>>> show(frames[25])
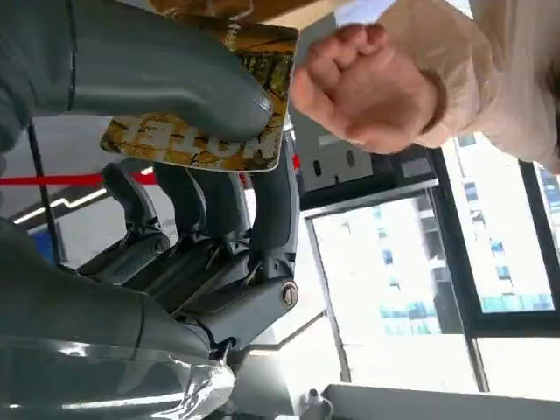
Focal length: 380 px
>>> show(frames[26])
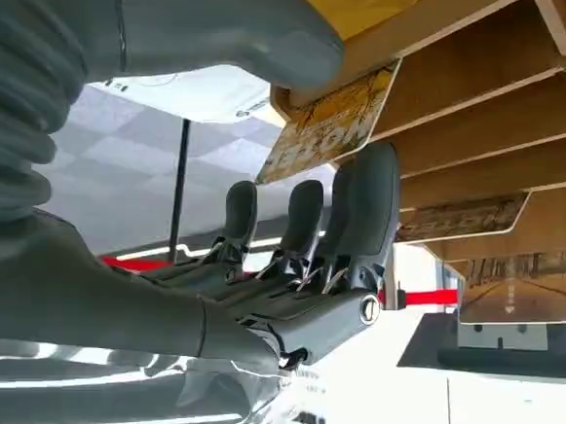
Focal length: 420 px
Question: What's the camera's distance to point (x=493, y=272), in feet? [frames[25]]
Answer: Close to 10.3 feet.

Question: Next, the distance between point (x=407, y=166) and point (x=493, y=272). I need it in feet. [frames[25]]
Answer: That's roughly 8.3 feet.

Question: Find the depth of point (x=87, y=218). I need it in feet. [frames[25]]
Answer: Roughly 8.1 feet.

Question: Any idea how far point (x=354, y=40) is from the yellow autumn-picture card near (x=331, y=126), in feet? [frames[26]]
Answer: approx 0.1 feet

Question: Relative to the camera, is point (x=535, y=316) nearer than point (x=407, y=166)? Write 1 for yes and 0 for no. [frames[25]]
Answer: 0

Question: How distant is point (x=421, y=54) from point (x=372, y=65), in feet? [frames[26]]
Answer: approx 0.1 feet

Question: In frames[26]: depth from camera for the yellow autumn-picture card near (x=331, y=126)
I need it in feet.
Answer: The camera is 0.5 feet from the yellow autumn-picture card near (x=331, y=126).

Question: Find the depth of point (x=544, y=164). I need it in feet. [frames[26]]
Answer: The depth is 0.5 feet.

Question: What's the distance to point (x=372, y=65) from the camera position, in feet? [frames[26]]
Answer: Maybe 0.4 feet.

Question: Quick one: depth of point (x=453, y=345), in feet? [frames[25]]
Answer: Depth: 11.2 feet.

